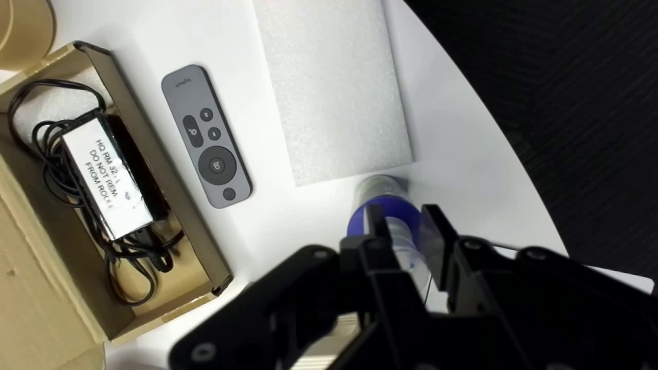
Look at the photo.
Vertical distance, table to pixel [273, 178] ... 0 mm
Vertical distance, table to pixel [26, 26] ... 30 mm
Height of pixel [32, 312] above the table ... 60 mm
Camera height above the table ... 367 mm
